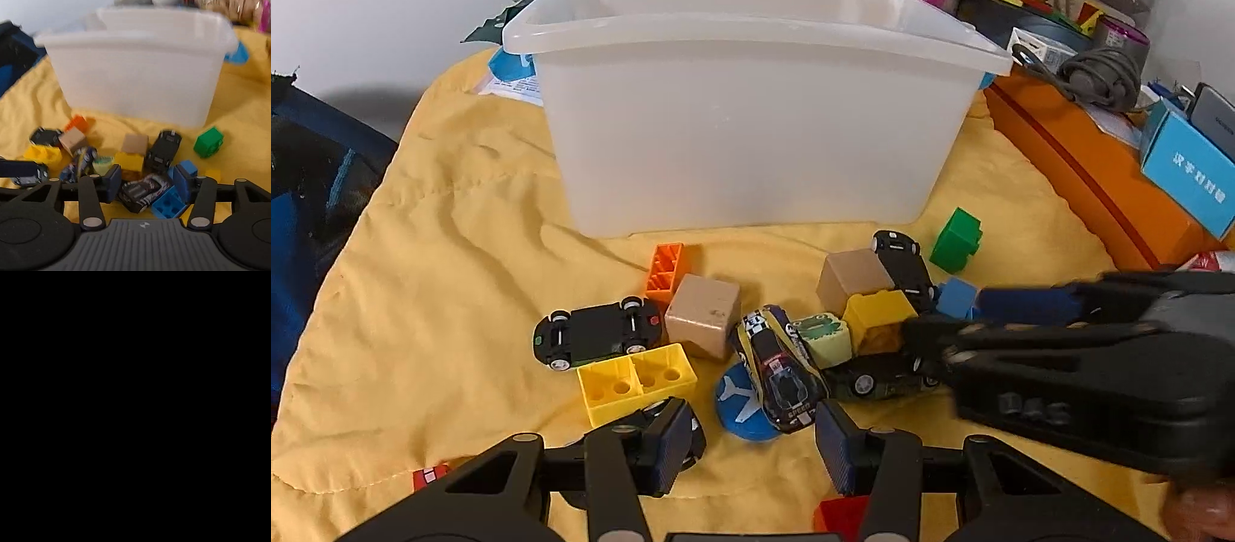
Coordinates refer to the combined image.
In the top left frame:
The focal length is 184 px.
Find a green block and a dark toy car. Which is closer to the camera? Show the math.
Green block: at (209, 142), depth ≈ 21.6 cm
Dark toy car: at (141, 194), depth ≈ 16.9 cm
Compare the depths: 16.9 < 21.6
Closer: dark toy car
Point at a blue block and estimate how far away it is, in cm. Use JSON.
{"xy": [169, 202], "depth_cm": 17.4}
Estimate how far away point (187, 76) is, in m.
0.20
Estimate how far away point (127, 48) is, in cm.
19.1
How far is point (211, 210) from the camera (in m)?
0.06
